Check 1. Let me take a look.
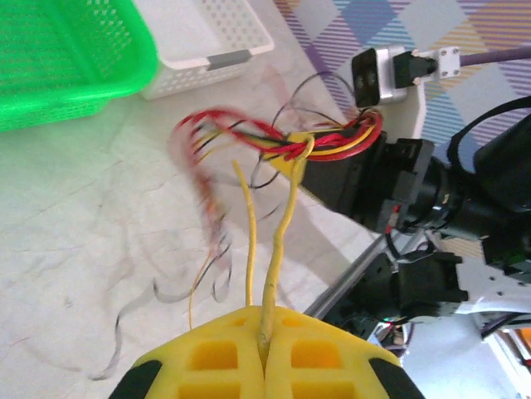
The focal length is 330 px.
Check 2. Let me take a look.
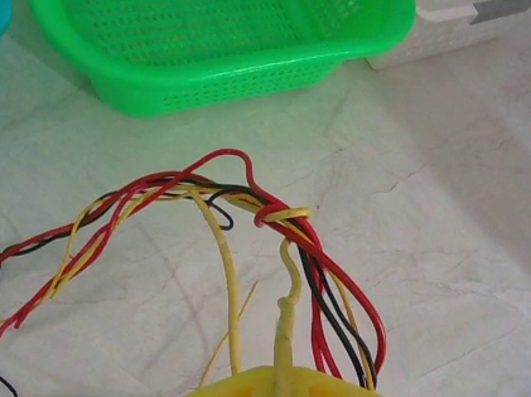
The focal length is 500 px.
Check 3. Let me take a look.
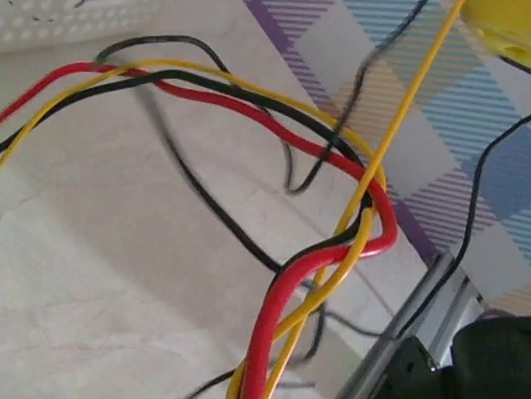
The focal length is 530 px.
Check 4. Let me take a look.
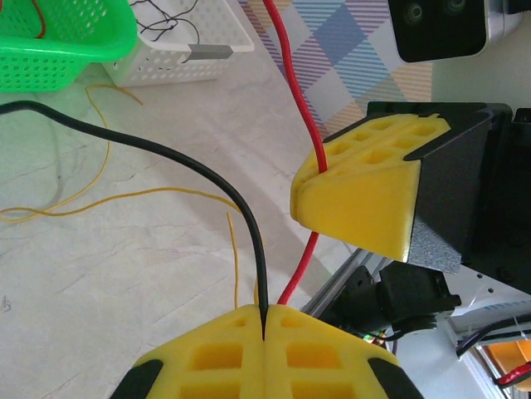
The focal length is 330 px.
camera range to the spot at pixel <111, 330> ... 27 cm
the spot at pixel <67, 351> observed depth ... 24 cm
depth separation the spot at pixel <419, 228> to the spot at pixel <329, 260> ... 41 cm
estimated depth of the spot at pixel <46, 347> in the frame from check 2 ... 29 cm
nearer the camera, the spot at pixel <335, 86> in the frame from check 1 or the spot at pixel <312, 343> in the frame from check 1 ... the spot at pixel <312, 343> in the frame from check 1
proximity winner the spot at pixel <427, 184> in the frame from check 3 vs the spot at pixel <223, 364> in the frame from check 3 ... the spot at pixel <223, 364> in the frame from check 3
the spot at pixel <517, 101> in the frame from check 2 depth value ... 50 cm
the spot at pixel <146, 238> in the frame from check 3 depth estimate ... 37 cm
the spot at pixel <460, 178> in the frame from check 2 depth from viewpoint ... 44 cm
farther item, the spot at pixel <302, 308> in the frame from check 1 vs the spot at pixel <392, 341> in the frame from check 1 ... the spot at pixel <392, 341> in the frame from check 1
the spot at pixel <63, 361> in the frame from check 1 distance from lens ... 28 cm
